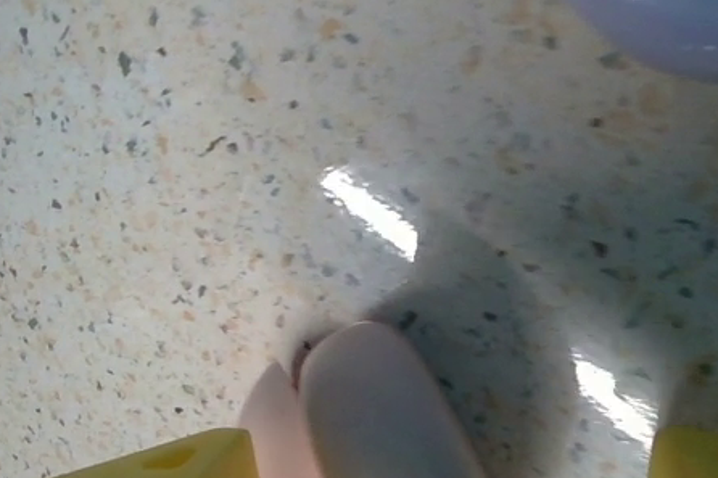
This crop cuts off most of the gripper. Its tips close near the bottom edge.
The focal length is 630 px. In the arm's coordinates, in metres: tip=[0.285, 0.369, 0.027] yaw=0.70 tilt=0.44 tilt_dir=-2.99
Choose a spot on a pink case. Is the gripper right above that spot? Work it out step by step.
Pink case: at (375, 477)
Spot straight below the gripper: (451, 459)
Offset right in the picture ≈ -0.006 m
Offset up in the picture ≈ 0.004 m
Picture right, in the arm's axes = (cos(yaw), sin(yaw)) = (cos(0.70), sin(0.70)) = (0.765, 0.644)
Picture up, in the arm's axes = (-sin(yaw), cos(yaw)) = (-0.644, 0.765)
Move = offset right · picture right + offset up · picture up = -0.006 · (0.765, 0.644) + 0.004 · (-0.644, 0.765) = (-0.007, -0.001) m
Goal = tip + move = (0.285, 0.369) + (-0.007, -0.001) = (0.278, 0.368) m
Length of the move = √((-0.007)² + (-0.001)²) = 0.007 m
Lined up (within 0.02 m)? 0.007 < 0.02, so yes
